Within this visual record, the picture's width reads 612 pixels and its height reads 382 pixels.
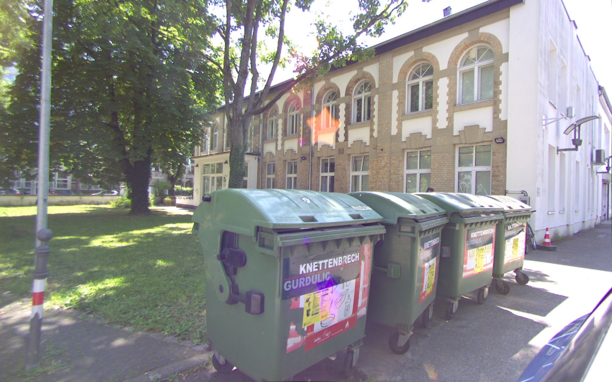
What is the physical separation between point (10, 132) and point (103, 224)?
758cm

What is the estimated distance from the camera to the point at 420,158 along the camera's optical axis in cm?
1277

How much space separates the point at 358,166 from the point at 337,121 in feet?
7.86

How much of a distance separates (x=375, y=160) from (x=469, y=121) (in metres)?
4.07

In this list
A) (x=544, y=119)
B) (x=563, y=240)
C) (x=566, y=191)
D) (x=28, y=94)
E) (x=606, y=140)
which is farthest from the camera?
(x=606, y=140)

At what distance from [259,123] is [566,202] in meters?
16.4

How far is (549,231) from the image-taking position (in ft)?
29.9

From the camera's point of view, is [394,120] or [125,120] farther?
[125,120]

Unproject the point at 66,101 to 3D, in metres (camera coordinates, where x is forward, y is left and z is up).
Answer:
(13.90, 10.34, 3.62)

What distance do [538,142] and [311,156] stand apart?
395 inches

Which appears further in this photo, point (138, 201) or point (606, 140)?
point (606, 140)

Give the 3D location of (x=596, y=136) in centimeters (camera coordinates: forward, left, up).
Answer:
(1894, -1761, 292)

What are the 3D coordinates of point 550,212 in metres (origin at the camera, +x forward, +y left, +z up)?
(10.60, -8.35, -0.80)

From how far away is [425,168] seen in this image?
495 inches

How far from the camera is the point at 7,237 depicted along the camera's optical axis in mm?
7851

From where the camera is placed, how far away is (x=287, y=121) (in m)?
19.2

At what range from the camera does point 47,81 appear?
4237 millimetres

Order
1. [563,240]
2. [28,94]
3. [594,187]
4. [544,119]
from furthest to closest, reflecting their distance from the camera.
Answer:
[594,187], [28,94], [563,240], [544,119]

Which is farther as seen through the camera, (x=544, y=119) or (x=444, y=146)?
(x=444, y=146)

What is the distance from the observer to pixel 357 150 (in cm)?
1474

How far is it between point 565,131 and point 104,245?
51.3 feet

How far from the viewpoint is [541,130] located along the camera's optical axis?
975 cm

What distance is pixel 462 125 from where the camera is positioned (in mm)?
11402
